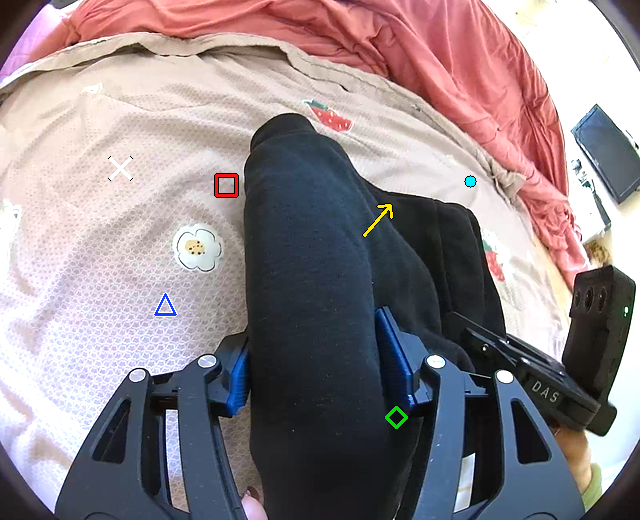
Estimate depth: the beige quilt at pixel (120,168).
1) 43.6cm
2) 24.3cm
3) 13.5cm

3)

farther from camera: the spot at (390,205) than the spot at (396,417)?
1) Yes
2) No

1)

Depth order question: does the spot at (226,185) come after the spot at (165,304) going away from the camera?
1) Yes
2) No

1)

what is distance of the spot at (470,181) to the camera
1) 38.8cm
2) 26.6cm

1)

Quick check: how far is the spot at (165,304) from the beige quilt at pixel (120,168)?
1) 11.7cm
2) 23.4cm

1)

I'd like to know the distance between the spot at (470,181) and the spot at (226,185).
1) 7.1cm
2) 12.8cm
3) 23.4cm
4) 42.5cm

4)

